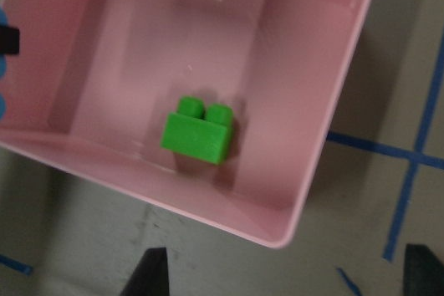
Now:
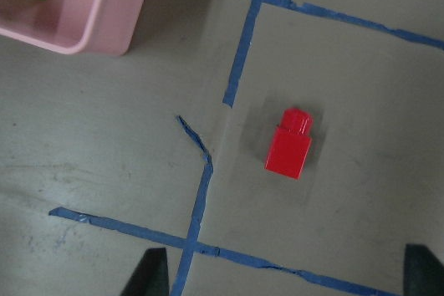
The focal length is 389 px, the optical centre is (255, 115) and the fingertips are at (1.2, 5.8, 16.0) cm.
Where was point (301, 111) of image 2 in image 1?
out of view
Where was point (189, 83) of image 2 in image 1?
[349, 237]
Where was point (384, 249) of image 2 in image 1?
out of view
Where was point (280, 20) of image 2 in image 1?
[439, 180]
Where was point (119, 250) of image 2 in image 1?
out of view
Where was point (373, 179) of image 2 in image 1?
out of view
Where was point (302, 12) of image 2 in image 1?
out of view
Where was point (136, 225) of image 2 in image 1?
out of view
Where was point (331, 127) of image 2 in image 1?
out of view
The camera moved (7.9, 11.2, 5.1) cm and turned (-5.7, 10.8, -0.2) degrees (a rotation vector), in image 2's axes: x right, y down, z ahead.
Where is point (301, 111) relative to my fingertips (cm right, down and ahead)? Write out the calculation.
Same point in image 1: out of view, so can't triangulate
Depth by eye ≈ 33.5 cm
Right of the camera = (x - centre x) × depth / focal length = (301 - 255) × 33.5 / 389 = 4.0 cm
Down from the camera = (y - centre y) × depth / focal length = (111 - 115) × 33.5 / 389 = -0.3 cm
Offset = (right, down, depth) - fingertips = (4.0, -0.3, 33.5) - (1.2, 5.8, 16.0) = (2.8, -6.1, 17.5) cm
Between the fingers? no
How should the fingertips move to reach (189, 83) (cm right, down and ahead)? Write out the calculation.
Same point in image 1: (349, 237)
Lens distortion: small
Without the rotation = (349, 237) rotated by (5.7, -10.8, 0.2) degrees = (272, 193)
Shift in y = 193 - 83 = 110 px
Pixels from centre = 193 - 115 = 78 px
Depth = (focal length × move down - pixels from centre × move ahead) / shift = (389 × 11.2 - 78 × 5.1) / 110 = (4356.8 - 397.8) / 110 = 3959 / 110 = 36.0 cm
Right of the camera = (x - centre x) × depth / focal length = (189 - 255) × 36.0 / 389 = -6.1 cm
Down from the camera = (y - centre y) × depth / focal length = (83 - 115) × 36.0 / 389 = -3.0 cm
Offset = (right, down, depth) - fingertips = (-6.1, -3.0, 36.0) - (1.2, 5.8, 16.0) = (-7.3, -8.8, 20.0) cm
Between the fingers? no
